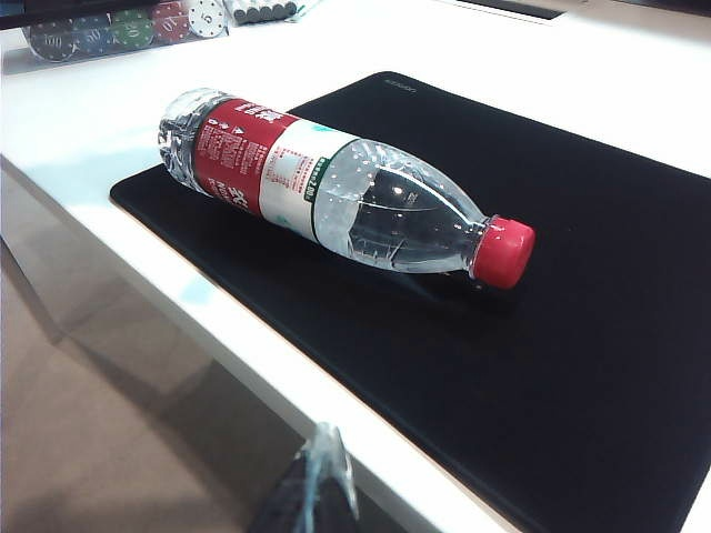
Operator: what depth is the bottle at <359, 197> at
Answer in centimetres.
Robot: 25cm.
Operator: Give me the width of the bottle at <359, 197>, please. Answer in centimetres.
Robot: 6cm.
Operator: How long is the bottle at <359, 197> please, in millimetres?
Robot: 219mm.
